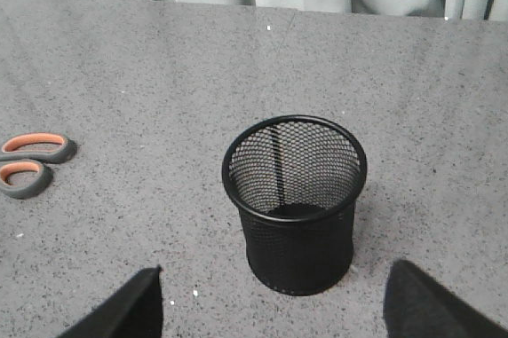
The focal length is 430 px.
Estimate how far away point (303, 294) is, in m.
0.309
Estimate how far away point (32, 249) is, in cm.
35.3
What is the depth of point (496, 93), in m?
0.437
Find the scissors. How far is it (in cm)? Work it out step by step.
Pixel: (7, 161)
Edge pixels: (0, 189), (47, 132)
Apparent span = √((47 − 0)² + (189 − 132)²) = 74 px
Actual span ≈ 6.9 cm
Depth = focal length × actual span ÷ apparent span = 430 × 6.9 ÷ 74 = 40.1 cm
